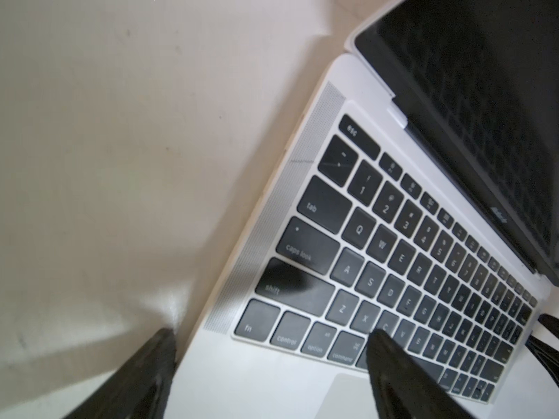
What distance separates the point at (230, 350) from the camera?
Roughly 101 mm.
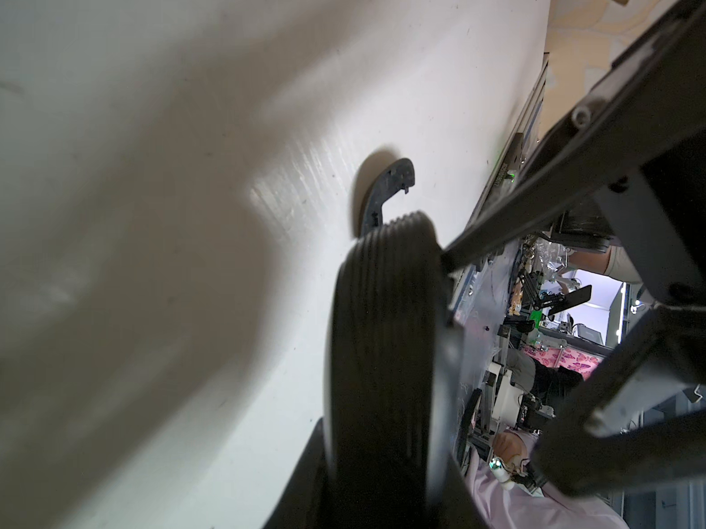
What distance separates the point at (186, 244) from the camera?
Roughly 86 mm.
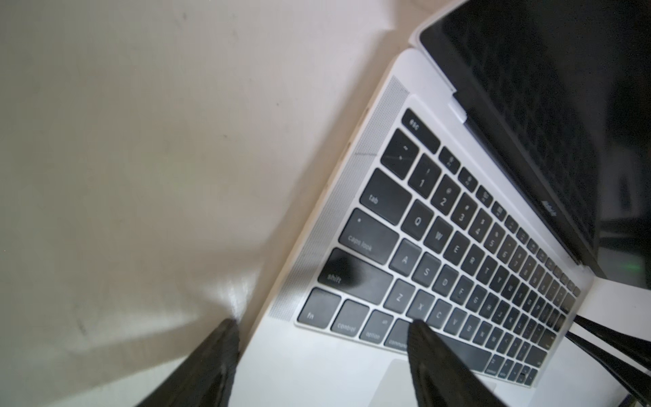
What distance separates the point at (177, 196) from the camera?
Roughly 77 mm.
